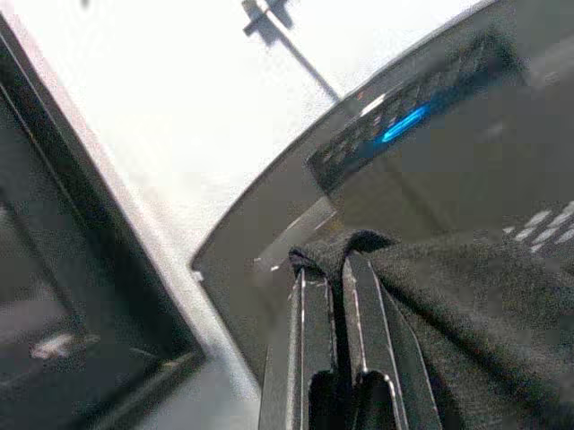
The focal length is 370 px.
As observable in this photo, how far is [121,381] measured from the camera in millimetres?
407

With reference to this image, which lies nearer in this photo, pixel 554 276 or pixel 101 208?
pixel 554 276

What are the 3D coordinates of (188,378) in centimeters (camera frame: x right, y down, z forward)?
(-12.6, 20.9, 45.8)

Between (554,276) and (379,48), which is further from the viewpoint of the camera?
(379,48)

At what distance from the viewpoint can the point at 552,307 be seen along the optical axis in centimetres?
9.7

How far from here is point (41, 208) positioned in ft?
1.538

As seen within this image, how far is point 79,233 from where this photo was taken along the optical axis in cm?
48.5

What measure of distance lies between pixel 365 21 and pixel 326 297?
1.406 ft

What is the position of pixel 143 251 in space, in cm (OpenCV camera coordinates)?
(-20.5, 5.4, 51.2)

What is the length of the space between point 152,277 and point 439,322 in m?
0.467

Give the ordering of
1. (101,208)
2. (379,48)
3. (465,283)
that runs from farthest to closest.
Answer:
(101,208) → (379,48) → (465,283)

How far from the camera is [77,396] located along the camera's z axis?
0.369 metres

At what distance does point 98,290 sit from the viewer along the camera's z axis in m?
0.456

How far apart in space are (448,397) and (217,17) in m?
0.522

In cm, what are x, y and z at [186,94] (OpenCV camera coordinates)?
(-14.5, -16.8, 51.5)

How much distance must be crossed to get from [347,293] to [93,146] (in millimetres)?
587

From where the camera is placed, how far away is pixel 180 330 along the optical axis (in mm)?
475

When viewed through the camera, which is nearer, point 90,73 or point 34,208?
point 34,208

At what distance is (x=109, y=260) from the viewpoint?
490mm

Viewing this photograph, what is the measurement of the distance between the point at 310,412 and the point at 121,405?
1.351 ft

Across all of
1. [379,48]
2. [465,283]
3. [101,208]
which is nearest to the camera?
[465,283]

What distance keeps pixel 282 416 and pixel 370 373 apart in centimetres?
1.8

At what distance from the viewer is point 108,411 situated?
0.379m
